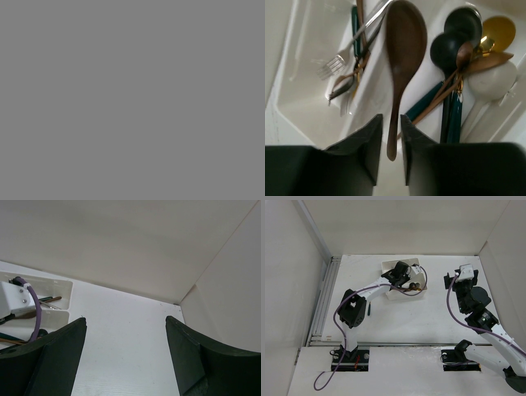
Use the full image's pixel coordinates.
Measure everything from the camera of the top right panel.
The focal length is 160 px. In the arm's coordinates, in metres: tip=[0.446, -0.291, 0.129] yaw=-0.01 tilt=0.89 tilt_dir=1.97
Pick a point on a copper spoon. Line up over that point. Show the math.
Copper spoon: pixel (487, 60)
Going straight down, the gripper lands at: (419, 106)
Error right in the picture ≈ 0.080 m
Error up in the picture ≈ 0.055 m
Picture right, in the arm's axes = (cos(yaw), sin(yaw)) = (cos(-0.01), sin(-0.01)) = (1.000, -0.010)
Picture up, in the arm's axes = (-sin(yaw), cos(yaw)) = (0.010, 1.000)
Move = error right × picture right + error up × picture up = 0.080 × (1.000, -0.010) + 0.055 × (0.010, 1.000) = (0.081, 0.054) m
Target = tip + move = (0.446, -0.291) + (0.081, 0.054) = (0.527, -0.237) m
Distance to move = √(0.081² + 0.054²) = 0.097 m
Lined up already (within 0.02 m)? 0.097 ≥ 0.02, so no
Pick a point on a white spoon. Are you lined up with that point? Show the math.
White spoon: pixel (493, 79)
Going straight down, the gripper lands at: (419, 106)
Error right in the picture ≈ 0.087 m
Error up in the picture ≈ 0.035 m
Picture right, in the arm's axes = (cos(yaw), sin(yaw)) = (cos(-0.01), sin(-0.01)) = (1.000, -0.010)
Picture up, in the arm's axes = (-sin(yaw), cos(yaw)) = (0.010, 1.000)
Move = error right × picture right + error up × picture up = 0.087 × (1.000, -0.010) + 0.035 × (0.010, 1.000) = (0.087, 0.034) m
Target = tip + move = (0.446, -0.291) + (0.087, 0.034) = (0.533, -0.257) m
Distance to move = √(0.087² + 0.034²) = 0.093 m
Lined up (within 0.02 m)? 0.093 ≥ 0.02, so no
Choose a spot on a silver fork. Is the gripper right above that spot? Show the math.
Silver fork: pixel (332, 65)
Going straight down, the gripper lands at: (419, 106)
Error right in the picture ≈ -0.154 m
Error up in the picture ≈ 0.063 m
Picture right, in the arm's axes = (cos(yaw), sin(yaw)) = (cos(-0.01), sin(-0.01)) = (1.000, -0.010)
Picture up, in the arm's axes = (-sin(yaw), cos(yaw)) = (0.010, 1.000)
Move = error right × picture right + error up × picture up = -0.154 × (1.000, -0.010) + 0.063 × (0.010, 1.000) = (-0.153, 0.065) m
Target = tip + move = (0.446, -0.291) + (-0.153, 0.065) = (0.293, -0.226) m
Distance to move = √((-0.153)² + 0.065²) = 0.166 m
Lined up (within 0.02 m)? 0.166 ≥ 0.02, so no
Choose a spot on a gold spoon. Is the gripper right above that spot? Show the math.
Gold spoon: pixel (499, 28)
Going straight down, the gripper lands at: (419, 106)
Error right in the picture ≈ 0.093 m
Error up in the picture ≈ 0.094 m
Picture right, in the arm's axes = (cos(yaw), sin(yaw)) = (cos(-0.01), sin(-0.01)) = (1.000, -0.010)
Picture up, in the arm's axes = (-sin(yaw), cos(yaw)) = (0.010, 1.000)
Move = error right × picture right + error up × picture up = 0.093 × (1.000, -0.010) + 0.094 × (0.010, 1.000) = (0.094, 0.093) m
Target = tip + move = (0.446, -0.291) + (0.094, 0.093) = (0.540, -0.198) m
Distance to move = √(0.094² + 0.093²) = 0.132 m
Lined up (within 0.02 m)? 0.132 ≥ 0.02, so no
